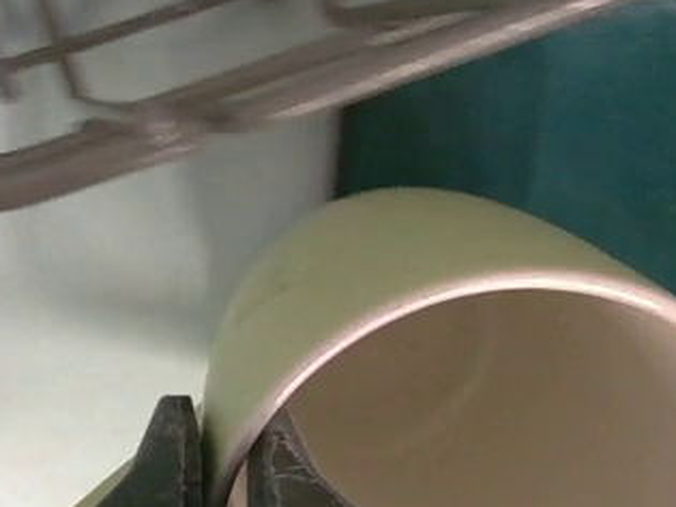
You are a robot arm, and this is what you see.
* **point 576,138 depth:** 234 millimeters.
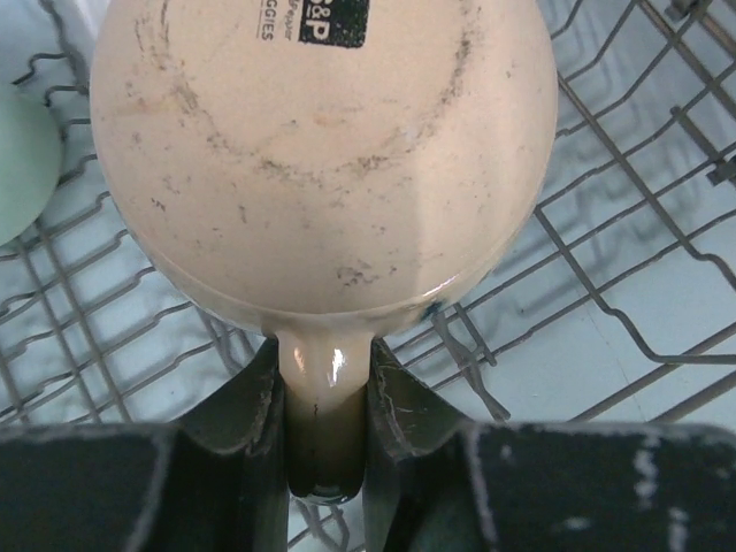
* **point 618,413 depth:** 281 millimeters.
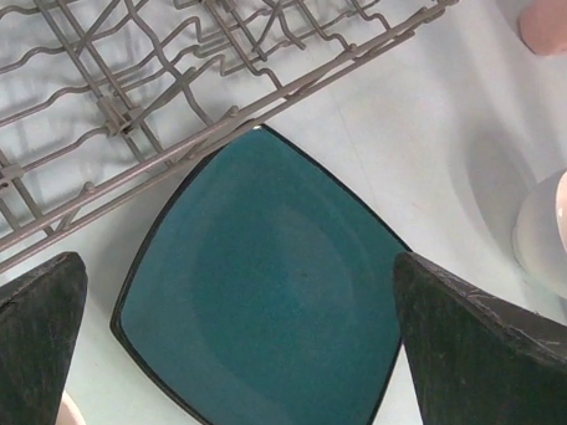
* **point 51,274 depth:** 122 millimeters.
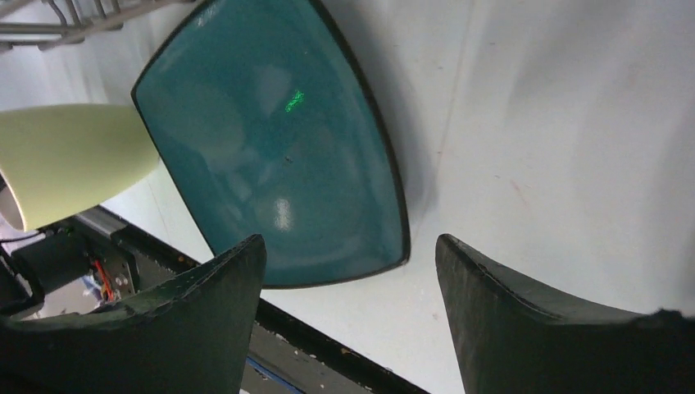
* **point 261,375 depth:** 357 millimeters.
